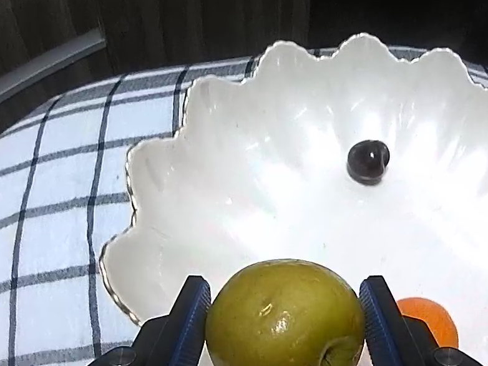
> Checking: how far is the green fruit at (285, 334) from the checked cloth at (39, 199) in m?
0.238 m
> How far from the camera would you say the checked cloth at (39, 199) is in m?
0.242 m
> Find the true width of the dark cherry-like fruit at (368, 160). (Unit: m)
0.026 m
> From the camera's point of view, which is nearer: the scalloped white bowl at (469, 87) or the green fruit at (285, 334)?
The green fruit
